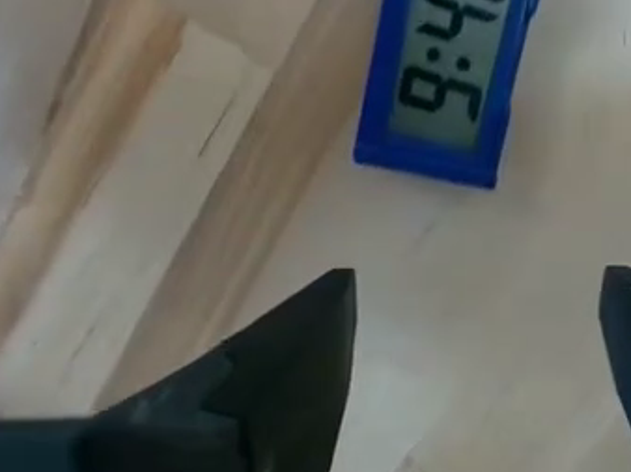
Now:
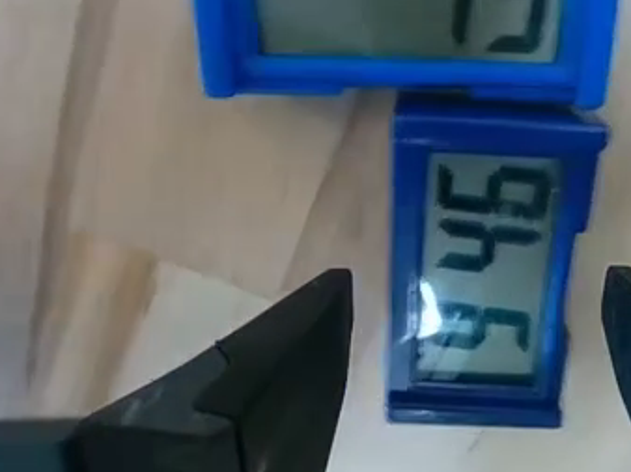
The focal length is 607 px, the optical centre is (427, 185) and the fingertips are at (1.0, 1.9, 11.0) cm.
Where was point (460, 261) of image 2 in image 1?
[433, 30]
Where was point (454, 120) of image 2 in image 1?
out of view
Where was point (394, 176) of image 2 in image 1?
out of view
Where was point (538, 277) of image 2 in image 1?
[492, 54]
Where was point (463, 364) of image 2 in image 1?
[423, 124]
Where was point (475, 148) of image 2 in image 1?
out of view
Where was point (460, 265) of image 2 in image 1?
[434, 33]
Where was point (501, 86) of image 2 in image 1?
out of view
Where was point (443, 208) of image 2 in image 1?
out of view
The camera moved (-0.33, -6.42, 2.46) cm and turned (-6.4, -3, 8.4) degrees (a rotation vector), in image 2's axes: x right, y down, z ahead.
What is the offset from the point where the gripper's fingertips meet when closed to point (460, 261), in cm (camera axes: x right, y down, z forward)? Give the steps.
In image 1: (433, 30)
Lens distortion: small
With the camera's turn undone = (433, 30) rotated by (6.4, 3, -8.4) degrees = (437, -46)
Shift in y = -46 − 261 = -307 px
Pixels from centre = -46 − 185 = -231 px
Depth = (focal length × move down − pixels from centre × move ahead) ÷ shift = (607 × (-6.42) − (-231) × 2.46) ÷ (-307) = (-3896.94 − (-568.26)) ÷ (-307) = -3328.68 ÷ (-307) = 10.8 cm
Right of the camera = (x − centre x) × depth ÷ focal length = (460 − 427) × 10.8 ÷ 607 = 0.6 cm
Down from the camera = (y − centre y) × depth ÷ focal length = (261 − 185) × 10.8 ÷ 607 = 1.4 cm
From the fingertips = (right, down, depth) − fingertips = (0.6, 1.4, 10.8) − (1.0, 1.9, 11.0) = (-0.4, -0.5, -0.2) cm
Is that point where the fingertips would close? yes
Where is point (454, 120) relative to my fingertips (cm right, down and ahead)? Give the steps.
In image 1: out of view, so can't triangulate
Estimated depth ≈ 9.4 cm
Right of the camera = (x − centre x) × depth ÷ focal length = (454 − 427) × 9.4 ÷ 607 = 0.4 cm
Down from the camera = (y − centre y) × depth ÷ focal length = (120 − 185) × 9.4 ÷ 607 = -1.0 cm
From the fingertips = (right, down, depth) − fingertips = (0.4, -1.0, 9.4) − (1.0, 1.9, 11.0) = (-0.6, -2.9, -1.6) cm
Is that point where the fingertips would close? no
